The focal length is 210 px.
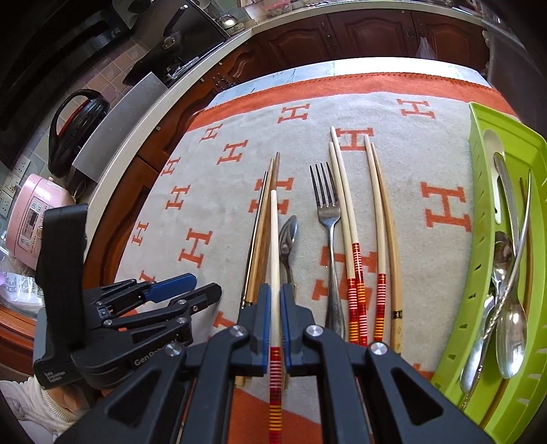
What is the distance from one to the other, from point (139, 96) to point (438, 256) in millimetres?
683

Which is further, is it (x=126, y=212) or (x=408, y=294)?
(x=126, y=212)

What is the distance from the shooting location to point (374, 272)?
14.4cm

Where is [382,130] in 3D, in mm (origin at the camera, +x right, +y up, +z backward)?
(122, 118, -191)

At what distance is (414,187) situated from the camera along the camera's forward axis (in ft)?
0.500

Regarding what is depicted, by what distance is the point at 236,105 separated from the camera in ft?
1.203

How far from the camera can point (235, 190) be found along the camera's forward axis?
0.247 meters

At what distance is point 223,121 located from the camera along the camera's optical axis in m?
0.358

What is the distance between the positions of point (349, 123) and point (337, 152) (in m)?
0.058

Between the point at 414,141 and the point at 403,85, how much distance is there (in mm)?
138

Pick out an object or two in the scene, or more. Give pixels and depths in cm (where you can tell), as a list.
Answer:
- pink cooker [34,219]
- green slotted tray [479,191]
- fork [327,219]: 17.7 cm
- kettle [74,130]
- cream chopstick [274,246]: 13.9 cm

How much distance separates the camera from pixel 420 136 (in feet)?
0.548

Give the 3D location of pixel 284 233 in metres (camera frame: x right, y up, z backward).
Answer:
(0.009, 0.002, -0.185)

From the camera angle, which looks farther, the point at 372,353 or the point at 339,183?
the point at 339,183

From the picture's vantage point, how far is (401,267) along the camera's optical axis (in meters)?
0.135

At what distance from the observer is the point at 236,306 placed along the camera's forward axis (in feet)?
0.597

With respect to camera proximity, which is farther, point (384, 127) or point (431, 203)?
point (384, 127)

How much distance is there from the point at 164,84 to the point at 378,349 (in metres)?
0.717
